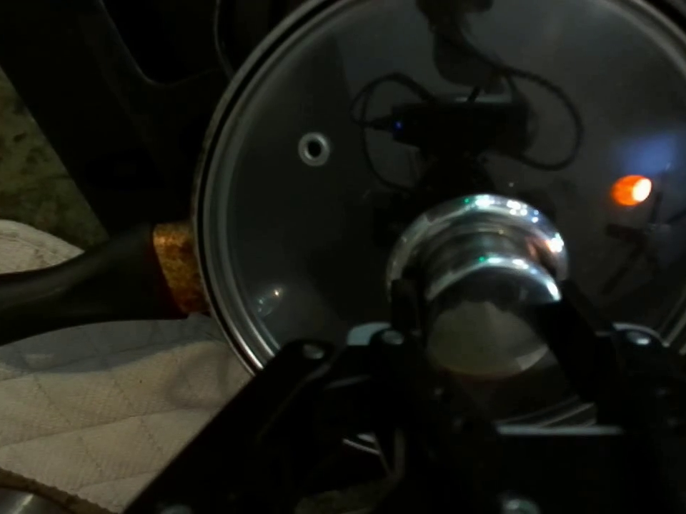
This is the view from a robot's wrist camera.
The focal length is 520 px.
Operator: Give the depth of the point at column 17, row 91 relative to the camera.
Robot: 27.4 centimetres.
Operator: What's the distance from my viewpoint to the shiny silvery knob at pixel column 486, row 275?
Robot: 14.5 centimetres.
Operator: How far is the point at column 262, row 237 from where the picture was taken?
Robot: 19.6 centimetres.
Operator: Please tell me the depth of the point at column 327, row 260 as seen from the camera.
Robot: 20.0 centimetres.
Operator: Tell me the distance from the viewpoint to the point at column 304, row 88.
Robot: 16.9 centimetres.
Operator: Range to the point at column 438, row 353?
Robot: 15.7 centimetres.
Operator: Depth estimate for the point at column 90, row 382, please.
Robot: 34.2 centimetres.
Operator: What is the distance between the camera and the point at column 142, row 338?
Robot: 32.2 centimetres.
